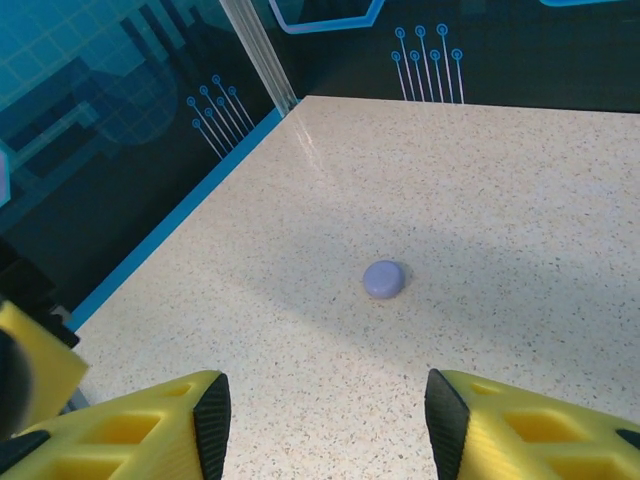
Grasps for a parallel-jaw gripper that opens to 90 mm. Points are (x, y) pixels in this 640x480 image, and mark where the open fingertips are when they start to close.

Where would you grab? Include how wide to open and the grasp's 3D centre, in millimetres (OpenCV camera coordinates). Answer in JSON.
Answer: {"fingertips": [[358, 295], [412, 271]], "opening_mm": 71, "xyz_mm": [78, 48, 477]}

